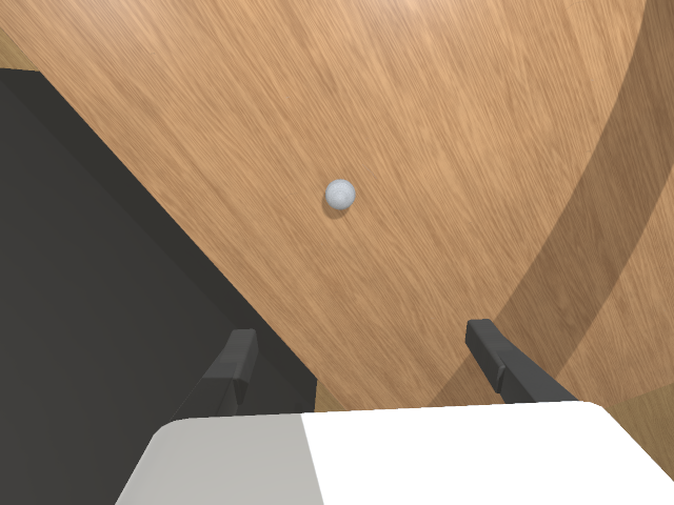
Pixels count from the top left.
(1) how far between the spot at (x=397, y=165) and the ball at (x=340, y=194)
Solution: 8.9 cm
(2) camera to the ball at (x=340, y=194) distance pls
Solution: 42.2 cm
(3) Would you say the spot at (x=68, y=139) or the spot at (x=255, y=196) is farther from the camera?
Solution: The spot at (x=68, y=139)
